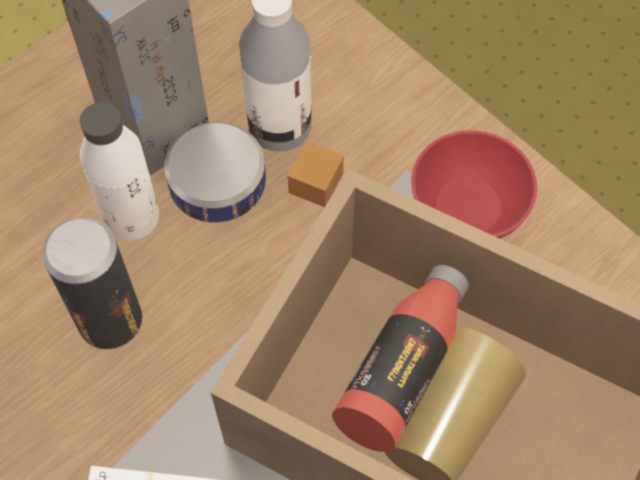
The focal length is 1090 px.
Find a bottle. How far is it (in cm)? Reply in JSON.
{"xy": [276, 76], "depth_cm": 87.1}
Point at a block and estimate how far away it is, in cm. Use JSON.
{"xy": [315, 174], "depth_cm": 92.6}
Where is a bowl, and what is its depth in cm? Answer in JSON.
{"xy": [476, 181], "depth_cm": 94.9}
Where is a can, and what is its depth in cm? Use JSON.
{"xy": [215, 172], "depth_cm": 92.1}
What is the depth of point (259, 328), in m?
0.762
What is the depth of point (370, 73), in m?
1.010
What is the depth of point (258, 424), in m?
0.746
